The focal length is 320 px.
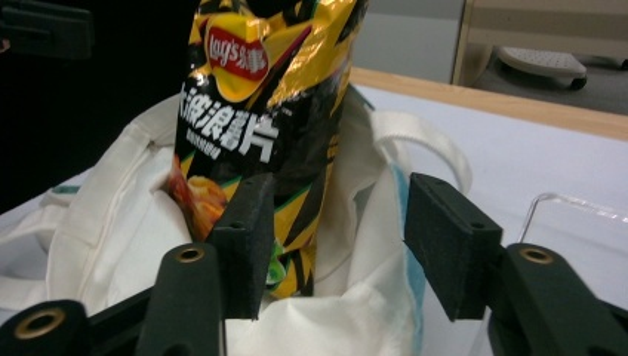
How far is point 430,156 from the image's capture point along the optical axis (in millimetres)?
331

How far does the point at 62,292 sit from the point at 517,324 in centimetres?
28.1

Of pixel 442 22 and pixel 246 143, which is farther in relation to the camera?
pixel 442 22

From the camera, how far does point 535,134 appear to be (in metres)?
0.343

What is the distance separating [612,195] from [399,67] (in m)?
1.373

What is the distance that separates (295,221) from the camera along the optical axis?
20.7 cm

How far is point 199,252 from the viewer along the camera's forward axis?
2.81 inches

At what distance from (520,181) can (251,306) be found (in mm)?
297

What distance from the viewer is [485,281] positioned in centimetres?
7.2

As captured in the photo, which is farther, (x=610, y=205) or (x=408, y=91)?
(x=408, y=91)

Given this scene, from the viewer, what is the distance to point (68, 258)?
0.239 metres

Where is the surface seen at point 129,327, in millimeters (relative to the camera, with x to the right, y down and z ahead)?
(-37, 30, 64)

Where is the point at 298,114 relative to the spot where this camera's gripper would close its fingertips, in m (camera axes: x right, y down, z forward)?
(-0.017, -0.042, 0.070)

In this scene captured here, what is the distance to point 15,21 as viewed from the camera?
0.211 metres

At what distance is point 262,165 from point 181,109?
0.079 meters

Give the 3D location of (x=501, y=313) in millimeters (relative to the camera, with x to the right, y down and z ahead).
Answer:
(39, 28, 67)

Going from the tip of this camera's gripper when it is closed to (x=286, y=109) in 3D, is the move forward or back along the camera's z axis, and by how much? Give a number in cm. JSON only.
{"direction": "forward", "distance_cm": 7.0}

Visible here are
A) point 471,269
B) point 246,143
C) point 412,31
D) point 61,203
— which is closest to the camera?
point 471,269

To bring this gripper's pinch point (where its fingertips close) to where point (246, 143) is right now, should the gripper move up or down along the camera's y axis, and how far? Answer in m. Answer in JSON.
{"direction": "up", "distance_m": 0.027}

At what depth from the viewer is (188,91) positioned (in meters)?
0.214

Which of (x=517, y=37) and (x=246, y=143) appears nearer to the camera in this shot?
(x=246, y=143)

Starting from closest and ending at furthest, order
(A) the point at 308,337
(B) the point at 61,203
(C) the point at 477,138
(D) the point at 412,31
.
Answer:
(A) the point at 308,337, (B) the point at 61,203, (C) the point at 477,138, (D) the point at 412,31

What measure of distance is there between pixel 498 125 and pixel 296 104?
285 millimetres

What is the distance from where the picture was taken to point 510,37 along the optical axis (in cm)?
121.2

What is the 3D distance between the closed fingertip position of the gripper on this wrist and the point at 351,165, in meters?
0.121

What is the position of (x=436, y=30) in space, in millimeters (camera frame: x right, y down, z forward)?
(510, -612, 1330)

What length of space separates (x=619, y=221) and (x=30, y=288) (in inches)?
18.49
